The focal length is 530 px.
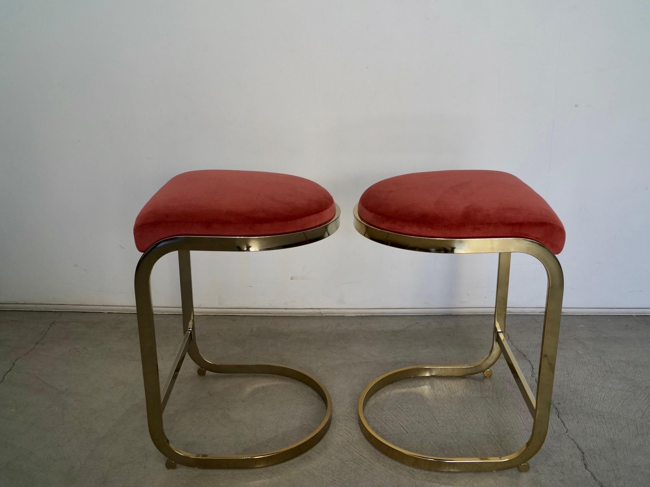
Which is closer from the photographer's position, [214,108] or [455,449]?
[455,449]

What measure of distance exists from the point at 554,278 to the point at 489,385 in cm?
61

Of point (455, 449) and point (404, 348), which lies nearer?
point (455, 449)

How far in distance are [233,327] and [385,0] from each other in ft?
4.22

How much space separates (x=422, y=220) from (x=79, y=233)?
4.98 ft

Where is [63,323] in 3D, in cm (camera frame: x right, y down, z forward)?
(-100, 31, 210)

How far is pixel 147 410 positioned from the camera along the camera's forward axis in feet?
4.20

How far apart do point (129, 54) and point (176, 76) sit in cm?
18

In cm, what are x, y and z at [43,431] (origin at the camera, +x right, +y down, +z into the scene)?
(-76, 51, 148)

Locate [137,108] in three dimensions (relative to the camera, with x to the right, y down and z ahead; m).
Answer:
(-0.67, -0.49, 1.95)

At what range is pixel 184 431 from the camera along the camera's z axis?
1.48 m

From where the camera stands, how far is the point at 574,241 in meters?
2.04

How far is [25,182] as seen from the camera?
2083mm

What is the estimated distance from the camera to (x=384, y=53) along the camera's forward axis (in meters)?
1.84

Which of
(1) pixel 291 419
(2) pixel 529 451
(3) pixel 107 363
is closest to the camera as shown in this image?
(2) pixel 529 451

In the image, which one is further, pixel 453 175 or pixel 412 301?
pixel 412 301

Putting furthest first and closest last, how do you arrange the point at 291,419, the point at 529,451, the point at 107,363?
the point at 107,363, the point at 291,419, the point at 529,451

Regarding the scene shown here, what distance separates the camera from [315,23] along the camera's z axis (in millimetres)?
1827

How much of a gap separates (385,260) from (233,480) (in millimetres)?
1023

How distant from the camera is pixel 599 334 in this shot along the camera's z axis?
1966mm

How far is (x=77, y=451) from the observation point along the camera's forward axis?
4.59 feet

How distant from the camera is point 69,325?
2.08 meters

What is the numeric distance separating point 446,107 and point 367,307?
82 cm
